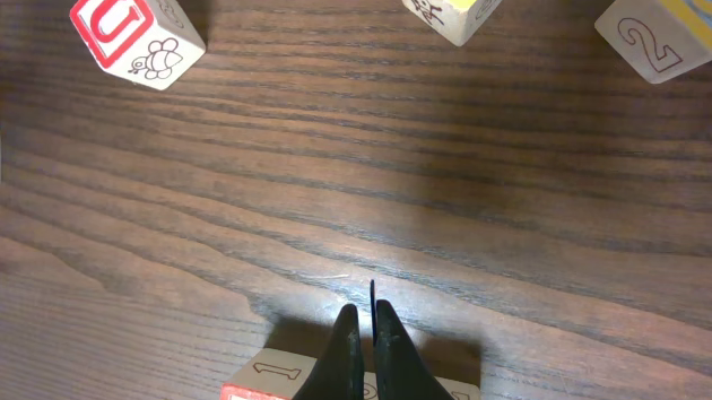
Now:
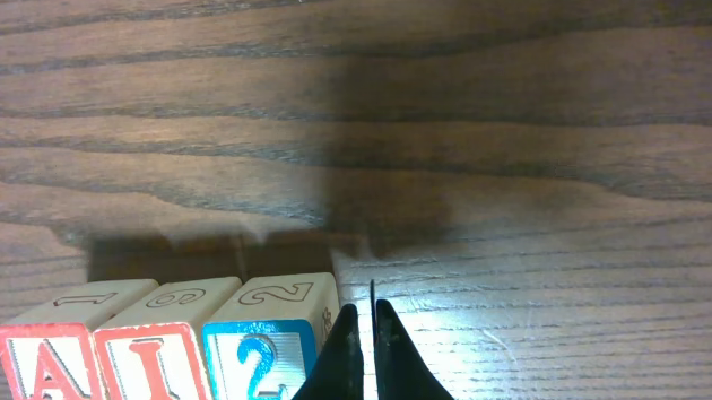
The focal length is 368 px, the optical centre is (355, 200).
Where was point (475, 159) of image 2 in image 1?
[620, 336]
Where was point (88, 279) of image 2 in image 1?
[265, 345]
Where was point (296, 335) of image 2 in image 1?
out of view
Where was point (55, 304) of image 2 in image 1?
[256, 369]
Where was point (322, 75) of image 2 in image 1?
[506, 240]
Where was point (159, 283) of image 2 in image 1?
hidden
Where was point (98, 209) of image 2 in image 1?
[291, 293]
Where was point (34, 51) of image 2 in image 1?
[278, 167]
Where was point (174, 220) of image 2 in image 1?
hidden
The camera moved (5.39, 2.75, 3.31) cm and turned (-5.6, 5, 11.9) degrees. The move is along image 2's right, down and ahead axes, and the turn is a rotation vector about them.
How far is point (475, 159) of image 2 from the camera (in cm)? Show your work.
Same point in image 1: (620, 336)
Lens distortion: small
Corrected for the turn = (620, 336) rotated by (5.6, -5, -11.9) degrees = (585, 241)
Shift in x = 585 − 475 = 110 px
Pixels from centre = 585 − 355 = 230 px
Depth = (focal length × move right − pixels from centre × move ahead) / shift = (368 × 5.39 − 230 × 3.31) / 110 = (1983.52 − 761.3) / 110 = 1222.22 / 110 = 11.1 cm
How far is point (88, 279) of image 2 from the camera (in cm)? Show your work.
Same point in image 1: (265, 345)
Lens distortion: small
Corrected for the turn = (265, 345) rotated by (5.6, -5, -11.9) degrees = (262, 326)
Shift in x = 262 − 88 = 174 px
Pixels from centre = 262 − 355 = -93 px
Depth = (focal length × move right − pixels from centre × move ahead) / shift = (368 × 5.39 − (-93) × 3.31) / 174 = (1983.52 − (-307.83)) / 174 = 2291.35 / 174 = 13.2 cm
